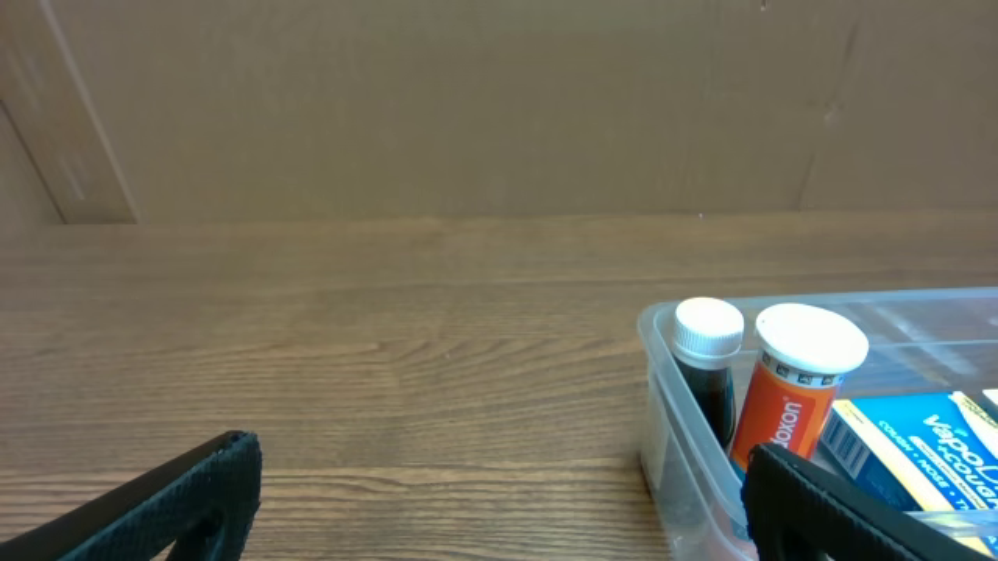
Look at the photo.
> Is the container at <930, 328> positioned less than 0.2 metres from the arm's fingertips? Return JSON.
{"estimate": false}
